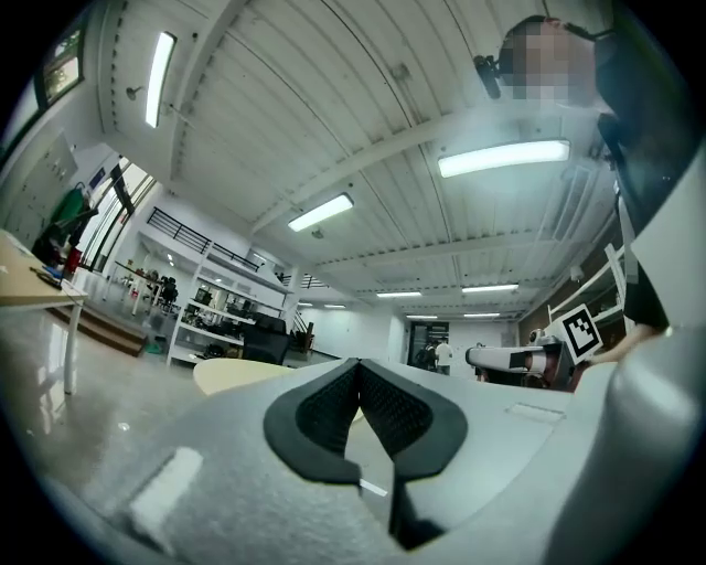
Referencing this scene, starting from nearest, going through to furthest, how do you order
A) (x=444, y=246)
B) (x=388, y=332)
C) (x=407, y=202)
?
(x=407, y=202) < (x=444, y=246) < (x=388, y=332)

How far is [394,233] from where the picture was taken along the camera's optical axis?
2.731 m

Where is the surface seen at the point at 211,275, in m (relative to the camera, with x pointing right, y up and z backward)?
(-7.013, 0.134, -6.630)

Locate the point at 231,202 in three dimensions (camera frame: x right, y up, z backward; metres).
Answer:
(-2.354, 1.434, -2.568)

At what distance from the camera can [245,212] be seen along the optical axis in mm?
2811

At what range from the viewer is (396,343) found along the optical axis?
522.3 cm

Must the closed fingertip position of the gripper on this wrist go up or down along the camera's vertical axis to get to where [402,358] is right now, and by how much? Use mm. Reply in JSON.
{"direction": "down", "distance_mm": 2694}

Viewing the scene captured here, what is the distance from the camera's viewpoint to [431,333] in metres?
5.589

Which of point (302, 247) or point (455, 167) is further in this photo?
point (302, 247)

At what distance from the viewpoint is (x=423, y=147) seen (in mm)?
1353

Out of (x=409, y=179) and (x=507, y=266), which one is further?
(x=507, y=266)

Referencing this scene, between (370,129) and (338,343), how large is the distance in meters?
5.762

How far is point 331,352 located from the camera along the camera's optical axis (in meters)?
5.607

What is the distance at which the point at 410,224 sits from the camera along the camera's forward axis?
2.459m

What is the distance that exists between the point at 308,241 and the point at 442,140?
2.946 metres

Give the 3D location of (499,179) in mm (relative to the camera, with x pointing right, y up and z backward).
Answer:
(1627, 1121, -1369)

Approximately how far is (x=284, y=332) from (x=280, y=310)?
190.3 cm

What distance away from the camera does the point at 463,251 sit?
2425 mm

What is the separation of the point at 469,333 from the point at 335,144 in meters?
6.554

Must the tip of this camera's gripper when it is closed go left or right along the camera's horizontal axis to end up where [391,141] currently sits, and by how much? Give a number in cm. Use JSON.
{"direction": "right", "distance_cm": 33.1}

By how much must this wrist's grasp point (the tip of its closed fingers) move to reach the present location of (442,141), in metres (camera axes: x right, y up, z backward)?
(0.843, 1.383, -1.132)

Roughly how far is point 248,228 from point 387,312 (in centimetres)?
444.7

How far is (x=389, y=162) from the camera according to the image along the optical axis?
1.607 metres

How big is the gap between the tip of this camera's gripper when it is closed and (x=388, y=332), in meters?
5.240

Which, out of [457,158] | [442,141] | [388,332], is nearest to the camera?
[457,158]

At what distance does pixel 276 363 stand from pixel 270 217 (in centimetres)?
226.1
